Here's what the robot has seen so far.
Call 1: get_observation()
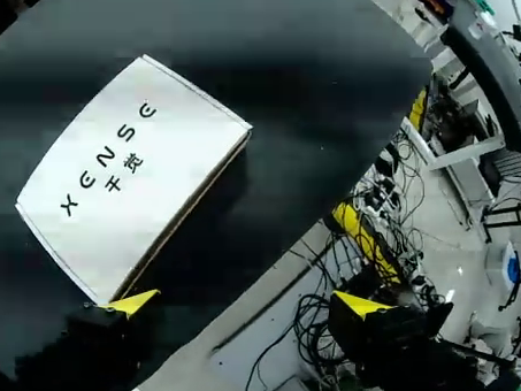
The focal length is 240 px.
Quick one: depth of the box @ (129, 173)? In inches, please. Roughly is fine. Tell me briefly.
Approximately 7 in.

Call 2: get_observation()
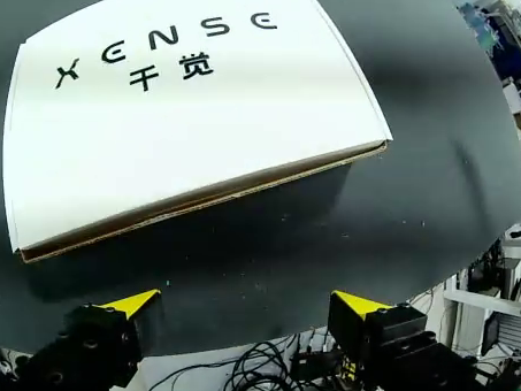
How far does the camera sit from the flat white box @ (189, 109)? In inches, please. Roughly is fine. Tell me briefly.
Around 3 in.

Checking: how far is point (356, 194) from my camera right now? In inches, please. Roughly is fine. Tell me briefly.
Close to 6 in.

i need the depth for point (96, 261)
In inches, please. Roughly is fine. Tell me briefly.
Depth: 4 in.

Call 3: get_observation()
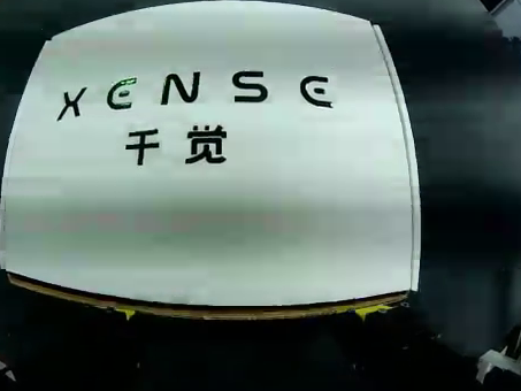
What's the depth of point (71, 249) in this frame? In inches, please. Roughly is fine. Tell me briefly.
Maybe 3 in.

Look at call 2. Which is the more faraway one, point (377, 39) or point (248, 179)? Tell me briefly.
I think point (377, 39).

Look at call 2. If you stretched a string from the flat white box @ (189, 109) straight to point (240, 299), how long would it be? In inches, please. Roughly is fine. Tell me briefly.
roughly 4 in

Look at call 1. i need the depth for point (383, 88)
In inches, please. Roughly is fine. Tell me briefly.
12 in or so.

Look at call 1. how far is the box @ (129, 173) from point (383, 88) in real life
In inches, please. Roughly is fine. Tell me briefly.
That's roughly 14 in.

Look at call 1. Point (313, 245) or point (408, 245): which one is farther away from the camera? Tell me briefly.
I think point (408, 245).

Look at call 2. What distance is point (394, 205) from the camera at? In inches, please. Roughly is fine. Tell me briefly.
The depth is 6 in.

